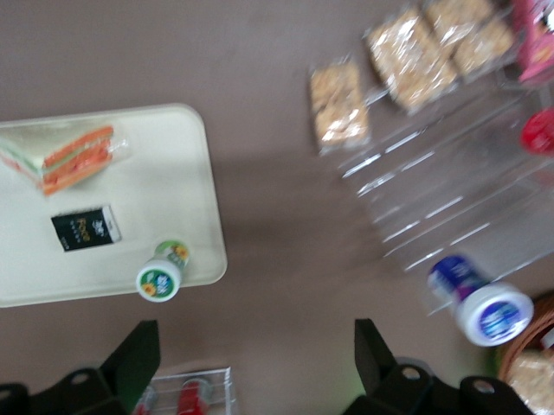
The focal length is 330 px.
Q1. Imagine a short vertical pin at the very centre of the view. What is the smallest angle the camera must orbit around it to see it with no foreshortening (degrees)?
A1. 71 degrees.

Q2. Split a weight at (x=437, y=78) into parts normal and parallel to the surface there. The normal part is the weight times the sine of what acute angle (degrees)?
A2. 65 degrees.

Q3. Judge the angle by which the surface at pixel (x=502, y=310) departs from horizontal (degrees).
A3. 4 degrees.

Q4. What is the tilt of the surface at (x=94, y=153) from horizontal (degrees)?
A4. 77 degrees.

